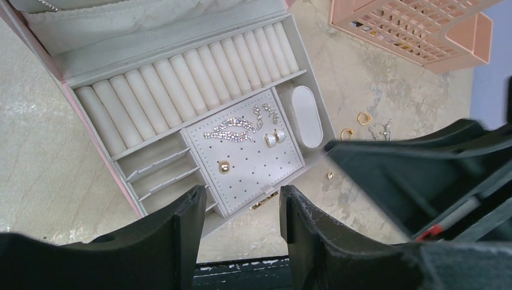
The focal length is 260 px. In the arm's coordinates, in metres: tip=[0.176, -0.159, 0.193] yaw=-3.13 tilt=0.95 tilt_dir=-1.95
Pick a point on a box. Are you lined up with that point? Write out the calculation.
Box: pixel (173, 161)
Where the gripper would land if lowered vertically: (196, 175)
Gap right in the picture ≈ -0.019 m
Gap up in the picture ≈ 0.013 m
Picture right, in the arm's axes = (cos(yaw), sin(yaw)) = (cos(-3.13), sin(-3.13)) = (-1.000, -0.012)
Picture up, in the arm's axes = (-sin(yaw), cos(yaw)) = (0.012, -1.000)
Move = gap right · picture right + gap up · picture up = -0.019 · (-1.000, -0.012) + 0.013 · (0.012, -1.000) = (0.019, -0.013) m
Goal = tip + move = (0.176, -0.159) + (0.019, -0.013) = (0.195, -0.172) m
Distance to move = √(0.019² + (-0.013)²) = 0.023 m
Lined up (within 0.02 m)? 0.023 ≥ 0.02, so no
